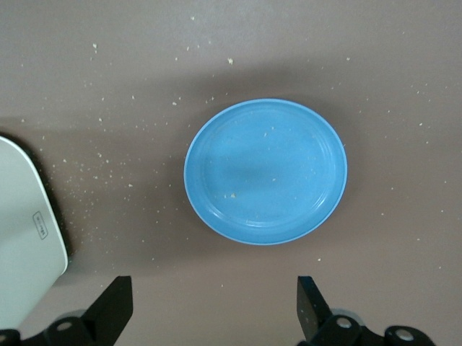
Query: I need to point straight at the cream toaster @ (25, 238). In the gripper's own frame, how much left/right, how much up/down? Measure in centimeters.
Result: 23.7 centimeters left, 2.6 centimeters down
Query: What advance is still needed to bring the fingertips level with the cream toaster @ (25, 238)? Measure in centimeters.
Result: ~16.3 centimeters
